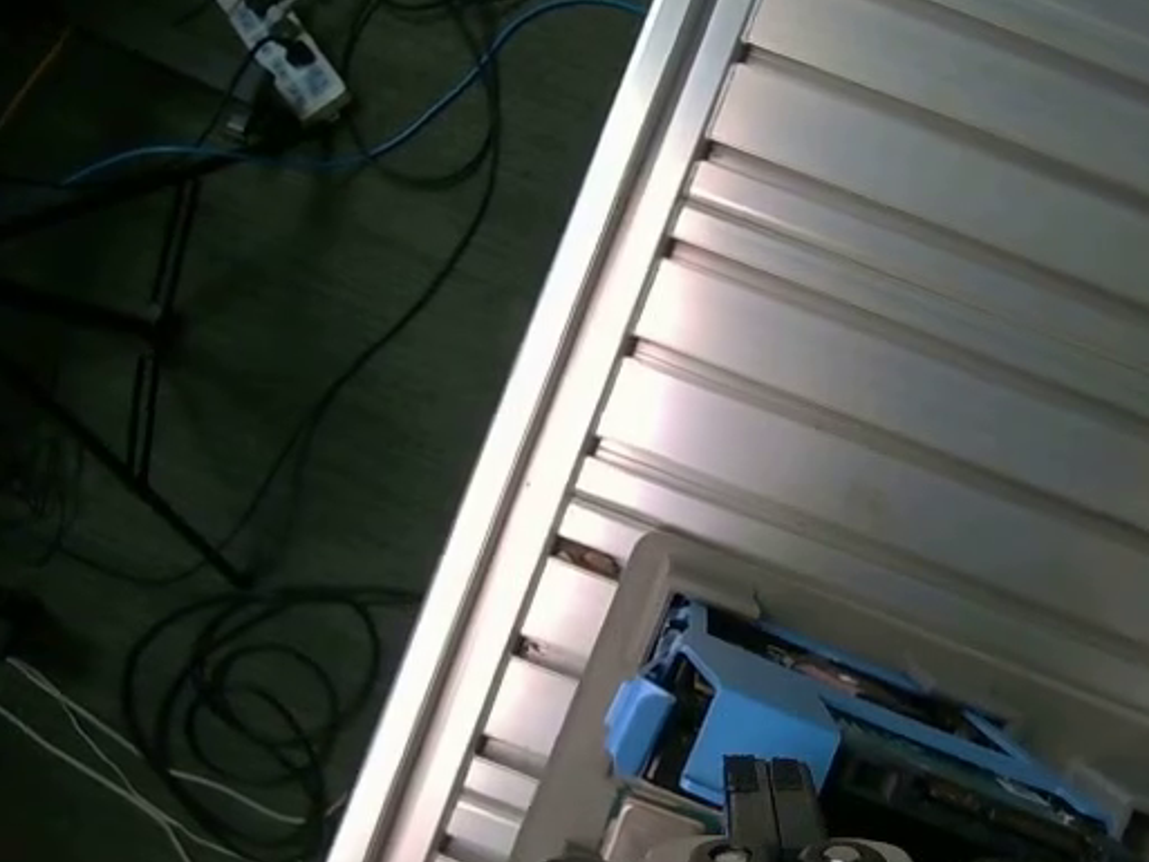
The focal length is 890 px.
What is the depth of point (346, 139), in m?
1.164
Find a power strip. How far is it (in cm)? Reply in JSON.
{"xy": [312, 88], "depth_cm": 114.2}
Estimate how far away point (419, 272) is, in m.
1.161
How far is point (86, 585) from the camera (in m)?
1.167
